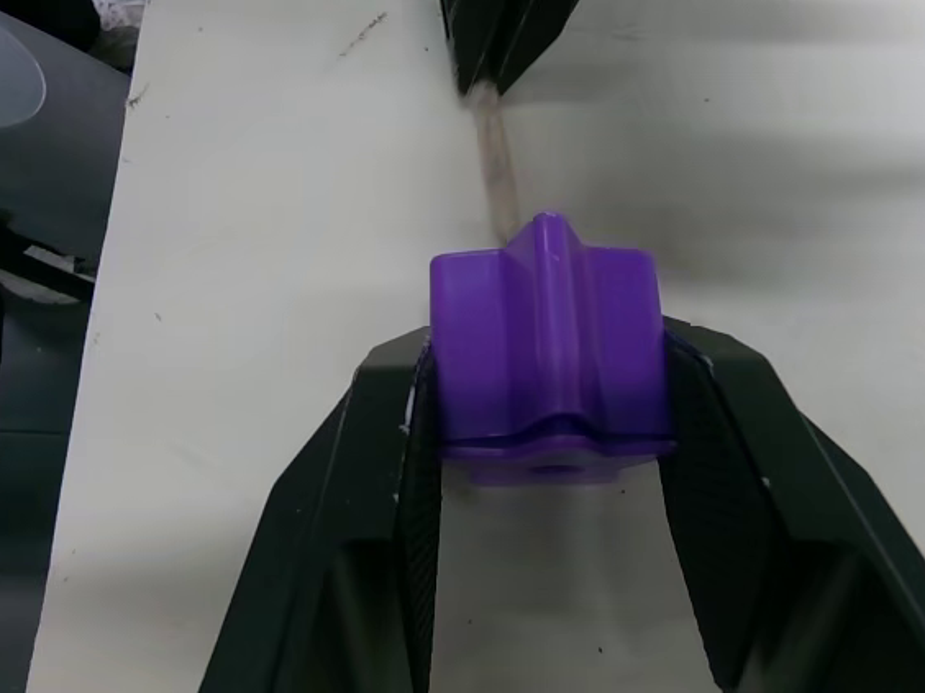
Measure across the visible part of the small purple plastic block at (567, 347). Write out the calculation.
Actual span ≈ 3.0 cm
Opposite edges: (437, 359), (661, 339)
Apparent span = sqrt((661 - 437)^2 + (359 - 339)^2) = 225 px
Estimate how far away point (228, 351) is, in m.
0.107
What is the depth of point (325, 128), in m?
0.125
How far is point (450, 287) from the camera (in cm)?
8.8
